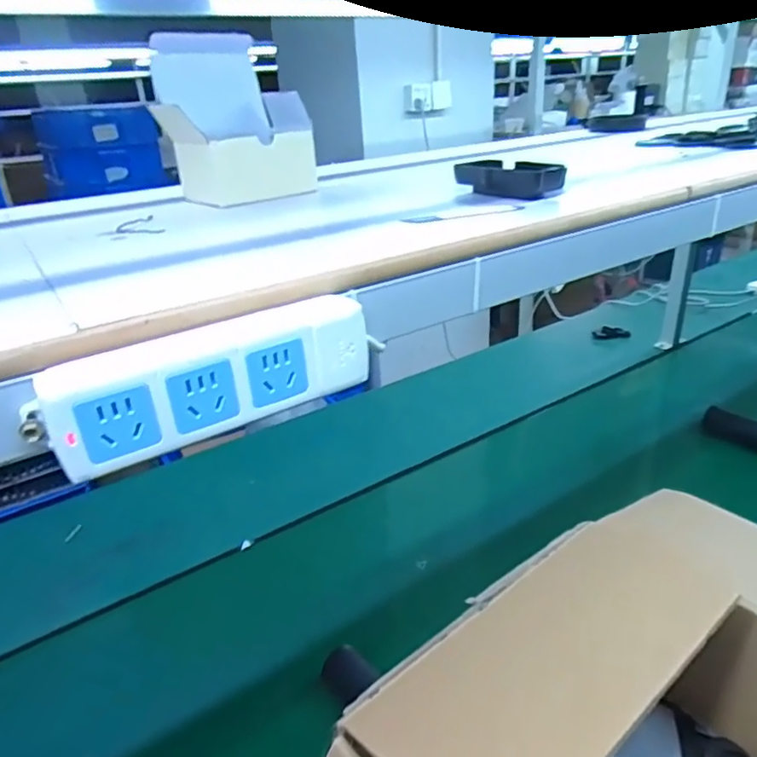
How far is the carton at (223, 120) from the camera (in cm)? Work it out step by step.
Edges: (232, 32), (232, 207)
Physical size ≈ 18.8 cm
Size in pixels = 207 − 32 = 175 px
Focal length ≈ 580 px
Distance from the camera = focal length × physical size / size in pixels = 580 × 18.8 / 175 = 62.3 cm
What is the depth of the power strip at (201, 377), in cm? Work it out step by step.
Edges: (45, 433), (365, 325)
Physical size ≈ 18.1 cm
Size in pixels = √((365 − 45)² + (433 − 325)²) = 338 px
Distance from the camera = focal length × physical size / size in pixels = 580 × 18.1 / 338 = 31.1 cm
